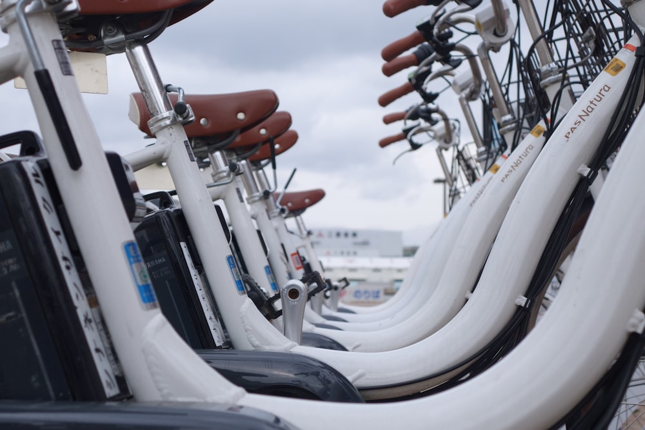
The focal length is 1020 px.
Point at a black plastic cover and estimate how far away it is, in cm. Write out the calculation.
Pixel: (282, 374)
Endpoints: (196, 351), (360, 394)
Apparent size = √((360 - 196)² + (394 - 351)²) = 170 px
Real size ≈ 21.8 cm
Depth = focal length · real size / apparent size = 1020 · 21.8 / 170 = 130.8 cm
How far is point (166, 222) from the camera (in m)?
1.51
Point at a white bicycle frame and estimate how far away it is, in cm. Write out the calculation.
Pixel: (502, 254)
Endpoints: (388, 396), (636, 40)
Apparent size = √((636 - 388)² + (396 - 40)²) = 434 px
Real size ≈ 62.0 cm
Depth = focal length · real size / apparent size = 1020 · 62.0 / 434 = 145.7 cm
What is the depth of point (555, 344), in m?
1.15
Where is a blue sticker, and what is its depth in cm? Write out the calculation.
Pixel: (140, 275)
Endpoints: (128, 242), (152, 308)
Apparent size = √((152 - 128)² + (308 - 242)²) = 70 px
Real size ≈ 8.1 cm
Depth = focal length · real size / apparent size = 1020 · 8.1 / 70 = 118.0 cm
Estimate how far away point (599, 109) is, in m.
1.41
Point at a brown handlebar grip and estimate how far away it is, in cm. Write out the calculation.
Pixel: (402, 46)
Endpoints: (381, 57), (422, 35)
Apparent size = √((422 - 381)² + (57 - 35)²) = 47 px
Real size ≈ 10.1 cm
Depth = focal length · real size / apparent size = 1020 · 10.1 / 47 = 219.2 cm
